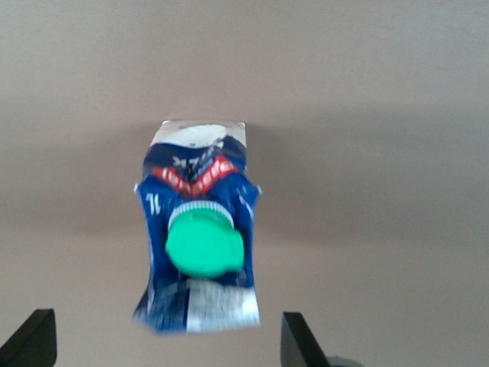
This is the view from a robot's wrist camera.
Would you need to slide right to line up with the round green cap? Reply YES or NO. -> YES
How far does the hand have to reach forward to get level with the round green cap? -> For the fingertips to be even with the round green cap, the arm must advance 1.4 cm.
